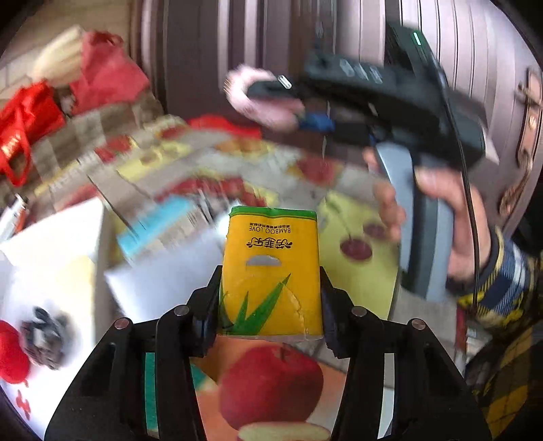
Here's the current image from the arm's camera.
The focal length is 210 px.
Input: Give me the range from the camera to the point at (315, 116). (in centimeters)
Output: 18.0 cm
Input: Is the point at (95, 148) further away from the camera than the point at (238, 324)? Yes or no?
Output: yes
Input: Estimate depth: the point at (123, 202). (in centimeters)
Output: 26.2 cm
Input: nearer the camera? the point at (337, 146) or the point at (241, 318)
Output: the point at (241, 318)
Input: Say the depth of the point at (328, 146). (in centimeters)
Output: 62.8 cm
